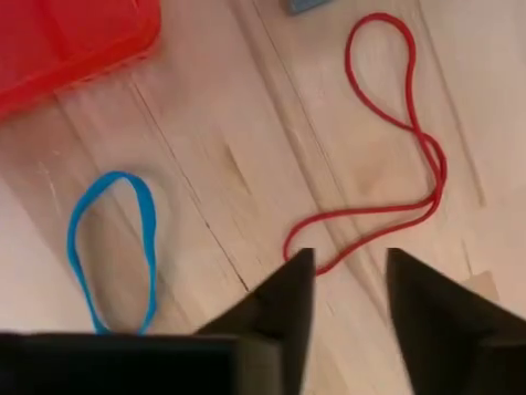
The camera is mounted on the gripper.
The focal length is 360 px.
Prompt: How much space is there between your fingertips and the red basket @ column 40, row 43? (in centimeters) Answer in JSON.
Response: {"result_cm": 13.7}

